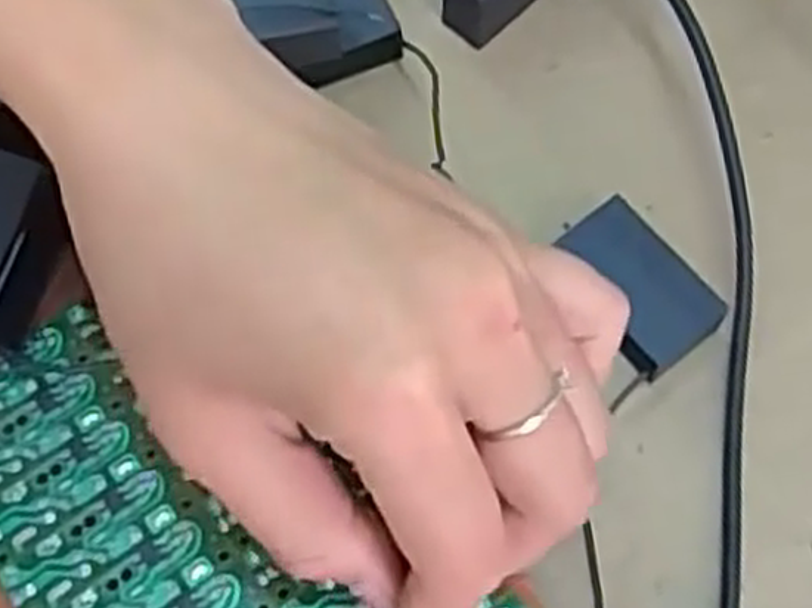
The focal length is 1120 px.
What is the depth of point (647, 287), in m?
0.33
